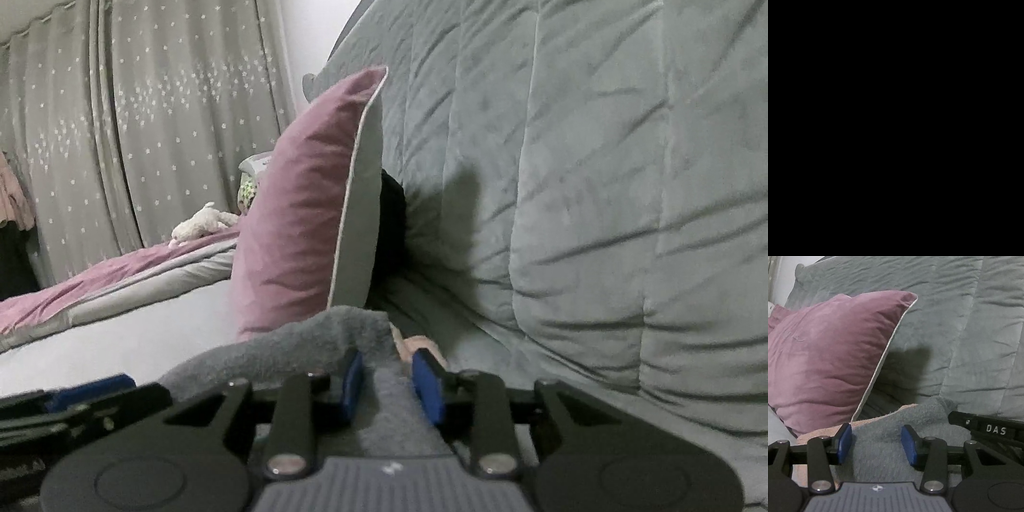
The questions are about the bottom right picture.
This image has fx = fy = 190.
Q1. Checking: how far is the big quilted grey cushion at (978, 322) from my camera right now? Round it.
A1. 0.41 metres

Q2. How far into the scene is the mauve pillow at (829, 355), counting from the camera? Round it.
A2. 0.36 metres

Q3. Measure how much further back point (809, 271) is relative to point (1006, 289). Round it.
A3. 0.67 metres

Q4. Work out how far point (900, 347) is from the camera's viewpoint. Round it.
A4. 0.53 metres

